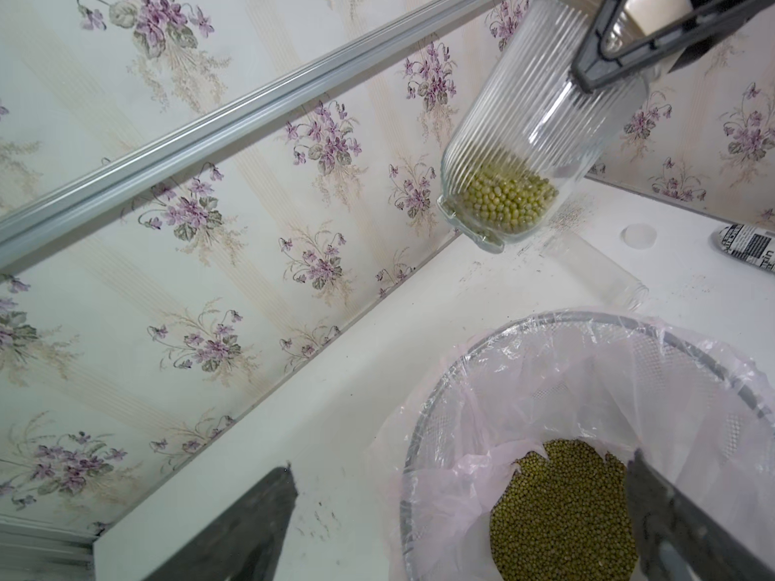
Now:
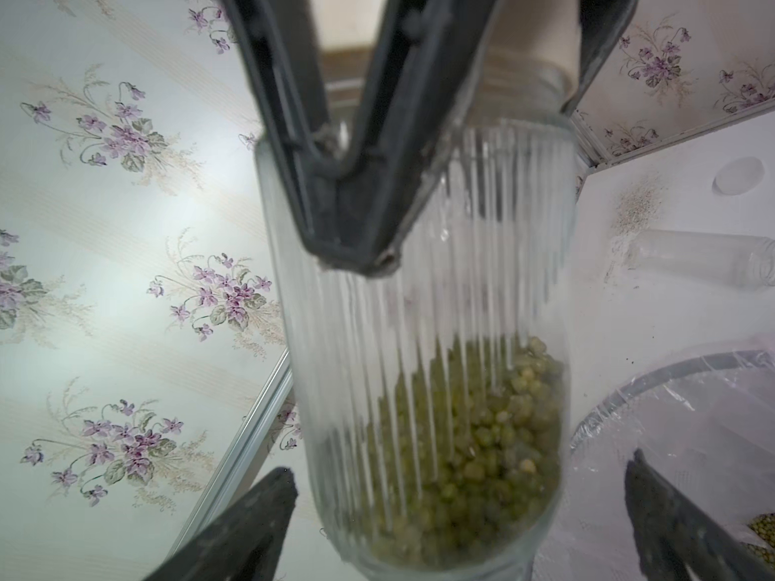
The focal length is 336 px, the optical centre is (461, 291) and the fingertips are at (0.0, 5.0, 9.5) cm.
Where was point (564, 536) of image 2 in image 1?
[467, 386]
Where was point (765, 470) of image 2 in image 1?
[587, 404]
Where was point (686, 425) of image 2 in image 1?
[581, 352]
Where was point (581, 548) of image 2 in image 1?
[472, 403]
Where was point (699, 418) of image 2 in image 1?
[587, 353]
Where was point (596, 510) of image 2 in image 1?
[493, 384]
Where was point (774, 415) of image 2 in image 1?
[631, 369]
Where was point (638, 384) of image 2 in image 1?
[568, 315]
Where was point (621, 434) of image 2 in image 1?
[536, 341]
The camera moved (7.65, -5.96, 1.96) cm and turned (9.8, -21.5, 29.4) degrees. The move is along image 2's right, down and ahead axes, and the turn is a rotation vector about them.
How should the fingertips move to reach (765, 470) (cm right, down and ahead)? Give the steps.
Same point in image 1: (587, 404)
Lens distortion: small
Without the rotation = (587, 404) rotated by (-9.8, 21.5, -29.4) degrees = (855, 368)
Disparity in y = 368 - 470 = -102 px
Pixels from centre = 368 - 291 = 77 px
Depth = (focal length * move down - pixels from centre * move ahead) / disparity = (336 * (-5.96) - 77 * 1.96) / (-102) = (-2002.56 - 150.92) / (-102) = -2153.48 / (-102) = 21.1 cm
Right of the camera: about 19.1 cm
Down from the camera: about 10.5 cm
Offset = (right, down, depth) - fingertips = (19.1, 10.5, 21.1) - (0.0, 5.0, 9.5) = (19.1, 5.5, 11.6) cm
Would closing now pinch that exact spot? no
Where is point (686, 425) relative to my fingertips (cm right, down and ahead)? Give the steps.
Same point in image 1: (581, 352)
Lens distortion: small
Without the rotation = (581, 352) rotated by (-9.8, 21.5, -29.4) degrees = (796, 309)
Disparity in y = 309 - 425 = -116 px
Pixels from centre = 309 - 291 = 18 px
Depth = (focal length * move down - pixels from centre * move ahead) / disparity = (336 * (-5.96) - 18 * 1.96) / (-116) = (-2002.56 - 35.28) / (-116) = -2037.84 / (-116) = 17.6 cm
Right of the camera: about 11.8 cm
Down from the camera: about 6.6 cm
Offset = (right, down, depth) - fingertips = (11.8, 6.6, 17.6) - (0.0, 5.0, 9.5) = (11.8, 1.6, 8.1) cm
Would closing now pinch that exact spot? no
